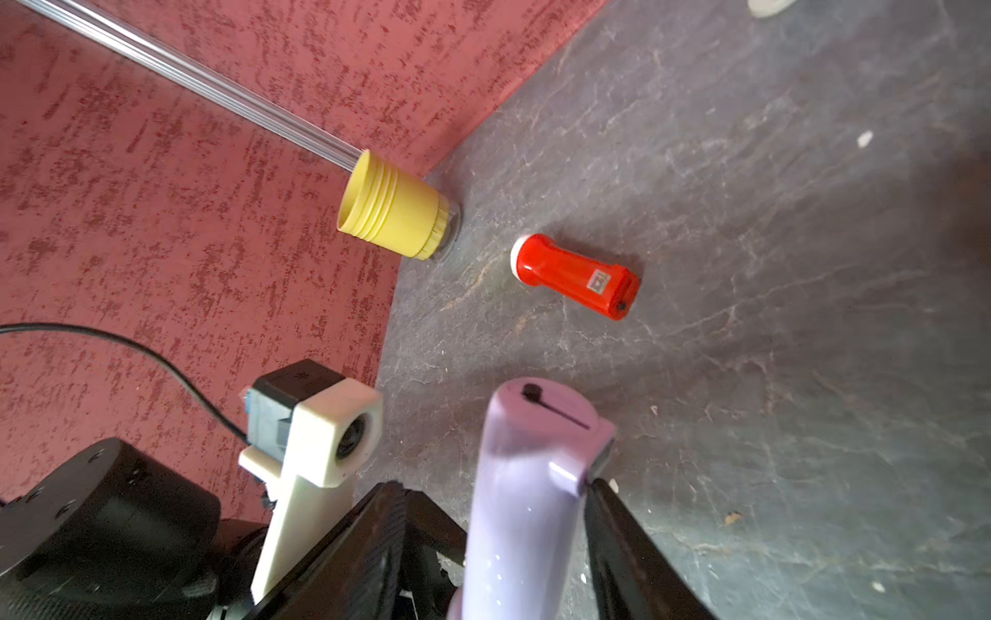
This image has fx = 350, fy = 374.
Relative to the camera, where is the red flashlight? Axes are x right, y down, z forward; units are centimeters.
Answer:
7.1, -2.1, 28.3
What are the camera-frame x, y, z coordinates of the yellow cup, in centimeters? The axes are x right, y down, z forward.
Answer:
-13.2, -10.8, 48.3
